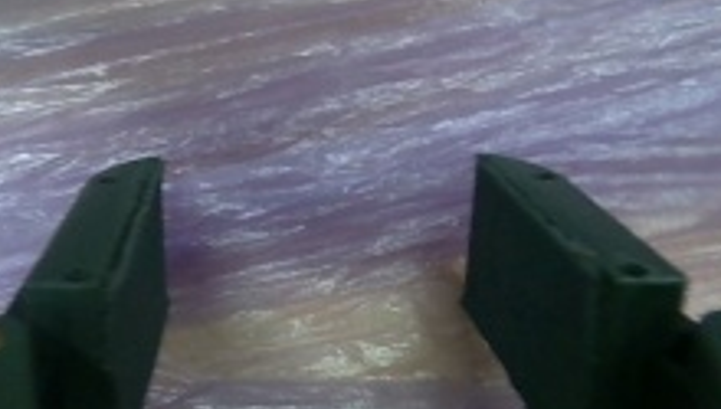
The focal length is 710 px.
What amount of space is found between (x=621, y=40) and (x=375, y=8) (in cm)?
4.7

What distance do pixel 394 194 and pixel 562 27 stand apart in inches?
2.00

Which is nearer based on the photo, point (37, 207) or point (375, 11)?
point (37, 207)

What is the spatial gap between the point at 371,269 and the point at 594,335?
0.162 feet

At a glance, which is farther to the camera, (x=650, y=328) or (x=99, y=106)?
(x=99, y=106)

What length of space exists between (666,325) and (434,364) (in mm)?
45

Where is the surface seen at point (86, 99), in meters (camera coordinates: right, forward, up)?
(-0.049, 0.122, 0.019)

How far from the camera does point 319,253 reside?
11.4cm

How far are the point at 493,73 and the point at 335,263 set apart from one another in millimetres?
49

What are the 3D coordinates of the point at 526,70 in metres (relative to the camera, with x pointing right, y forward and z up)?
(0.030, 0.136, 0.025)

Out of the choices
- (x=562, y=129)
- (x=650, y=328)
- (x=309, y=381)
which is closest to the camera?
(x=650, y=328)

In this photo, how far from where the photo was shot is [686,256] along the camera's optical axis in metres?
0.121

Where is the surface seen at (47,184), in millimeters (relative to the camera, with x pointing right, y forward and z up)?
(-52, 113, 3)

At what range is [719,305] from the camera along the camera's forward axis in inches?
4.34

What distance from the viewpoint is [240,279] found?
0.110 meters

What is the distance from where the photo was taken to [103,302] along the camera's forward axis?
2.51 inches

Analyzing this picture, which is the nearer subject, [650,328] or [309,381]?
[650,328]

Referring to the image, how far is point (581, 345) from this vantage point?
70mm

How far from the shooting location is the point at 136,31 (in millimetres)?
130

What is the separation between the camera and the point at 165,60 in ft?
0.419

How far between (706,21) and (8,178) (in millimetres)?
133

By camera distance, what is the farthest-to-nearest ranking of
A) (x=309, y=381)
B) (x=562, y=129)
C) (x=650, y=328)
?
(x=562, y=129)
(x=309, y=381)
(x=650, y=328)

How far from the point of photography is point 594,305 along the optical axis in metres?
0.068
